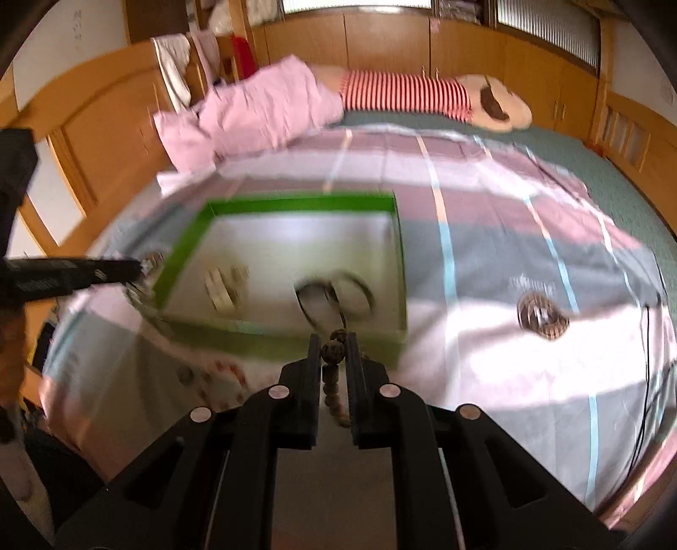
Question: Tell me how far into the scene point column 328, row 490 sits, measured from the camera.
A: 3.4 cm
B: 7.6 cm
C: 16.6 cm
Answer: C

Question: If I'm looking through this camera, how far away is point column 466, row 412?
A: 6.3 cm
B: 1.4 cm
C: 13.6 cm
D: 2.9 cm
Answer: A

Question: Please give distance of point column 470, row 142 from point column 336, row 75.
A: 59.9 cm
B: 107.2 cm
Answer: A

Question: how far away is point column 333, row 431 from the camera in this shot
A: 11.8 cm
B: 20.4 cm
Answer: B

